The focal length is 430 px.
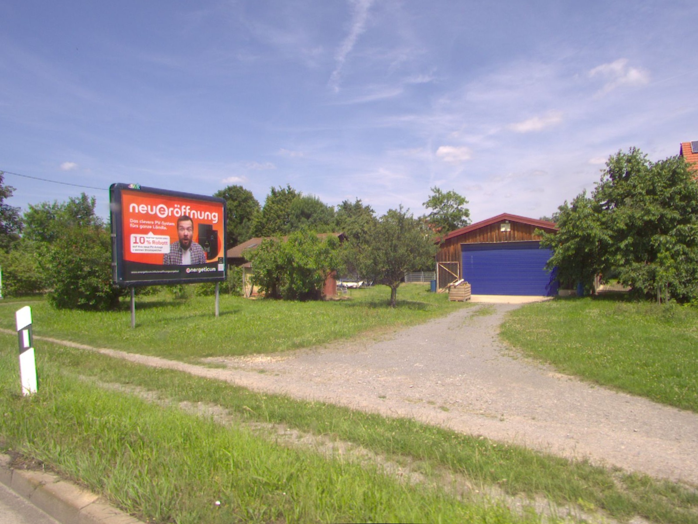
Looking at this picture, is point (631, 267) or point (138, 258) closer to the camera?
point (138, 258)

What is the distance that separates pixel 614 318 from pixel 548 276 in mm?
12885

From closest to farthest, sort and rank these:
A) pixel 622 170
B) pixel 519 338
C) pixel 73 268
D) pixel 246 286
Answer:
pixel 519 338 < pixel 73 268 < pixel 622 170 < pixel 246 286

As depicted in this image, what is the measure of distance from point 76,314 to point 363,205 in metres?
50.6

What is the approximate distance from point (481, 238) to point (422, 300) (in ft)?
22.9

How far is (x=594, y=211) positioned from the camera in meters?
20.2

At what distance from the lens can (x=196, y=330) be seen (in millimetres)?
12148

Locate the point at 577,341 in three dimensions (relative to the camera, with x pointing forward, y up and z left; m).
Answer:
(9.71, -1.79, -5.38)

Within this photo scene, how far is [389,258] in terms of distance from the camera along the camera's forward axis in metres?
17.6

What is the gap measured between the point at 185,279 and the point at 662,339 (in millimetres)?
13365

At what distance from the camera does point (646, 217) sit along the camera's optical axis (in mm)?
17118

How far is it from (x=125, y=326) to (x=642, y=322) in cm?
1505

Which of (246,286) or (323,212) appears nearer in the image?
(246,286)

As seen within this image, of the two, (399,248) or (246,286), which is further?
(246,286)

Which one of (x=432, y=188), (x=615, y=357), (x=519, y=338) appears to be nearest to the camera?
(x=615, y=357)

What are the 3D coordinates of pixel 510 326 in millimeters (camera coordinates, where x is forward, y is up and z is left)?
(12861, -1905, -4970)

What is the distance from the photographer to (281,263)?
20.7 metres

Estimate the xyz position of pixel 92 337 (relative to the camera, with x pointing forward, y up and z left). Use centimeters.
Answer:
(1169, -191, 671)

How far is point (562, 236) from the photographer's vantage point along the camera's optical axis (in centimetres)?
2124

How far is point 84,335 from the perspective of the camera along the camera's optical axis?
12.0 m

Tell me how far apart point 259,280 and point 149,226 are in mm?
9694

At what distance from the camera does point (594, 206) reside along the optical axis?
19.3 metres

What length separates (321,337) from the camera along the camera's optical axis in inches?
458
